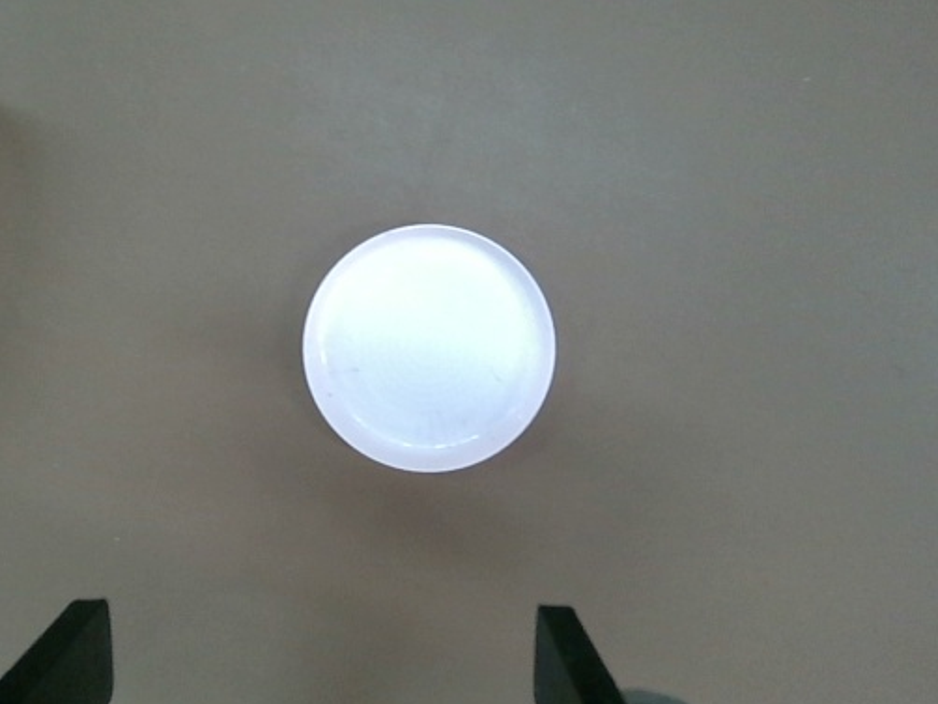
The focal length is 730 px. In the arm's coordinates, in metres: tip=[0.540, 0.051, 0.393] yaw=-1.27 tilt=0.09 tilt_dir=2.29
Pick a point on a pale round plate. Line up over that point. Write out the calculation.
Pale round plate: pixel (430, 338)
Where the gripper would land: (400, 359)
Offset right in the picture ≈ 0.023 m
Offset up in the picture ≈ 0.016 m
Picture right, in the arm's axes = (cos(yaw), sin(yaw)) = (cos(-1.27), sin(-1.27)) = (0.296, -0.955)
Picture up, in the arm's axes = (-sin(yaw), cos(yaw)) = (0.955, 0.296)
Move = offset right × picture right + offset up × picture up = 0.023 × (0.296, -0.955) + 0.016 × (0.955, 0.296) = (0.022, -0.017) m
Goal = tip + move = (0.540, 0.051) + (0.022, -0.017) = (0.562, 0.034) m
Distance to move = √(0.022² + (-0.017)²) = 0.028 m
Lined up to begin with (within 0.02 m)? 0.028 ≥ 0.02, so no
